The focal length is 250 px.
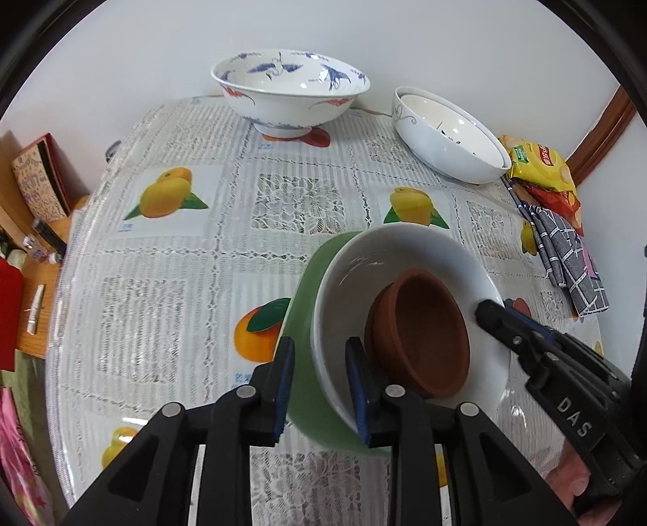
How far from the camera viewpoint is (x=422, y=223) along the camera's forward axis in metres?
0.236

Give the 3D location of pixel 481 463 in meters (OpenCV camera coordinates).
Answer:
(0.043, 0.049, 0.042)

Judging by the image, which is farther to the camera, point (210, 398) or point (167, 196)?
point (167, 196)

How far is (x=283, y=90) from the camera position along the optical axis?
0.890 feet

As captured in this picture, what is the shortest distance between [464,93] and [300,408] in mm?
524

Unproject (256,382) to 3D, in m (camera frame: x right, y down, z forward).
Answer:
(-0.023, 0.037, 0.085)

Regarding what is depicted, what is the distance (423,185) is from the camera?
269 millimetres

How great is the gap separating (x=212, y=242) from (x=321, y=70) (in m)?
0.284

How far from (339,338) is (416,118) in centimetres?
26.1

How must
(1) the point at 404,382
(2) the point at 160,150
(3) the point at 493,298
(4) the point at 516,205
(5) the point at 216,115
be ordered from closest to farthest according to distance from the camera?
(1) the point at 404,382 → (3) the point at 493,298 → (2) the point at 160,150 → (5) the point at 216,115 → (4) the point at 516,205

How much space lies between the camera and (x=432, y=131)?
22.1 cm

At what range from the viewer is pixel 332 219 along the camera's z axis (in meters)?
0.215

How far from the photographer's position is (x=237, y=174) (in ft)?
0.720

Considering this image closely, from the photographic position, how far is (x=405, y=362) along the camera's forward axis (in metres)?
0.097

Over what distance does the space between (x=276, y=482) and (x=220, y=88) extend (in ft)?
1.570

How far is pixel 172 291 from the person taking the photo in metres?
0.164

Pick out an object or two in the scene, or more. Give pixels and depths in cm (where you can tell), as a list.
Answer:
- small brown clay bowl (421, 336): 13.0 cm
- grey checked cloth (566, 259)
- blue-and-white crane bowl (289, 91)
- white bowl (404, 259): 14.4 cm
- round table (194, 251): 17.9 cm
- green plate (301, 308): 13.8 cm
